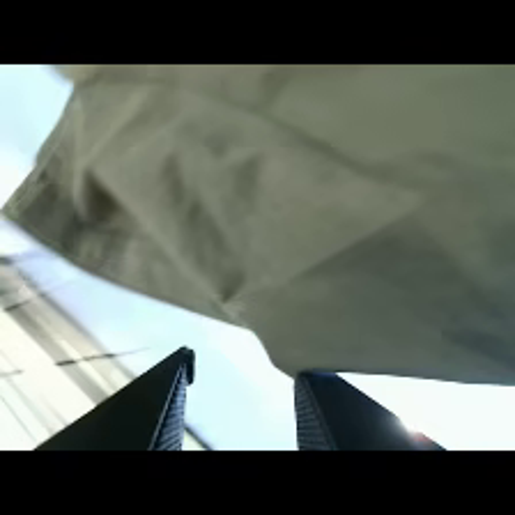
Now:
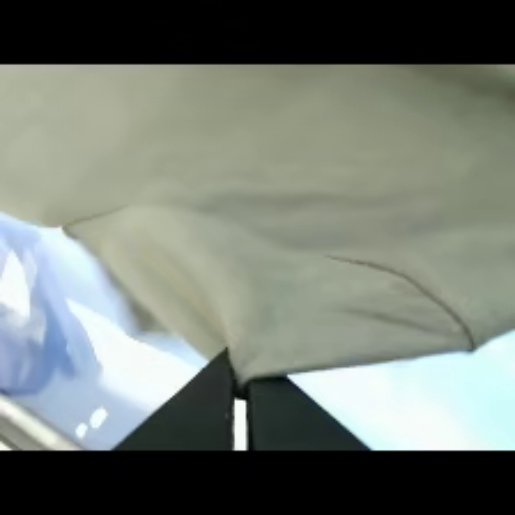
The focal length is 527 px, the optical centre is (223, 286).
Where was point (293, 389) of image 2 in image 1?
on the gripper
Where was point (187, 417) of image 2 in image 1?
on the gripper
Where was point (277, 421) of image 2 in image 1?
on the gripper
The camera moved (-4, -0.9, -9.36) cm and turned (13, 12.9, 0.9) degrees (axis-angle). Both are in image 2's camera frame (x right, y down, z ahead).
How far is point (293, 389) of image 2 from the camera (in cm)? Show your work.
Same point in image 1: it moves with the camera, so can't triangulate
Estimated depth ≈ 13.4 cm
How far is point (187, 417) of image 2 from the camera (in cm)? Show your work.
Same point in image 1: it moves with the camera, so can't triangulate
Estimated depth ≈ 11.4 cm
